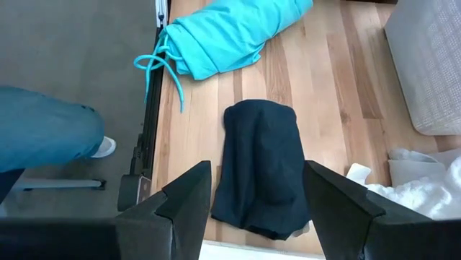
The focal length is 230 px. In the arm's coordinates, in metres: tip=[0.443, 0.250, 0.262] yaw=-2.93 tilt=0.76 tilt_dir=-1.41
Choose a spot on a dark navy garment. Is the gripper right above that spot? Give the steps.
Dark navy garment: pixel (260, 204)
Spot straight below the gripper: (233, 210)
Gap right in the image ≈ 0.036 m
Gap up in the image ≈ 0.007 m
Image right, in the arm's axes = (cos(yaw), sin(yaw)) = (cos(-2.93), sin(-2.93)) = (-0.978, -0.210)
Image up, in the arm's axes = (-sin(yaw), cos(yaw)) = (0.210, -0.978)
Move = gap right × image right + gap up × image up = 0.036 × (-0.978, -0.210) + 0.007 × (0.210, -0.978) = (-0.034, -0.014) m
New position = tip + move = (0.443, 0.250) + (-0.034, -0.014) = (0.409, 0.236) m
Length of the move = √((-0.034)² + (-0.014)²) = 0.037 m
Lined up (within 0.02 m)? 0.037 ≥ 0.02, so no
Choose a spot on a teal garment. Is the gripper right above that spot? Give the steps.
Teal garment: pixel (213, 40)
Spot straight below the gripper: (233, 210)
Gap right in the image ≈ -0.036 m
Gap up in the image ≈ 0.271 m
Image right, in the arm's axes = (cos(yaw), sin(yaw)) = (cos(-2.93), sin(-2.93)) = (-0.978, -0.210)
Image up, in the arm's axes = (-sin(yaw), cos(yaw)) = (0.210, -0.978)
Move = gap right × image right + gap up × image up = -0.036 × (-0.978, -0.210) + 0.271 × (0.210, -0.978) = (0.092, -0.257) m
New position = tip + move = (0.443, 0.250) + (0.092, -0.257) = (0.535, -0.007) m
Length of the move = √(0.092² + (-0.257)²) = 0.273 m
Lined up (within 0.02 m)? 0.273 ≥ 0.02, so no
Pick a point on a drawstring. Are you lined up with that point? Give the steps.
Drawstring: pixel (162, 48)
Spot straight below the gripper: (233, 210)
Gap right in the image ≈ -0.119 m
Gap up in the image ≈ 0.251 m
Image right, in the arm's axes = (cos(yaw), sin(yaw)) = (cos(-2.93), sin(-2.93)) = (-0.978, -0.210)
Image up, in the arm's axes = (-sin(yaw), cos(yaw)) = (0.210, -0.978)
Move = gap right × image right + gap up × image up = -0.119 × (-0.978, -0.210) + 0.251 × (0.210, -0.978) = (0.169, -0.220) m
New position = tip + move = (0.443, 0.250) + (0.169, -0.220) = (0.612, 0.030) m
Length of the move = √(0.169² + (-0.220)²) = 0.277 m
Lined up (within 0.02 m)? 0.277 ≥ 0.02, so no
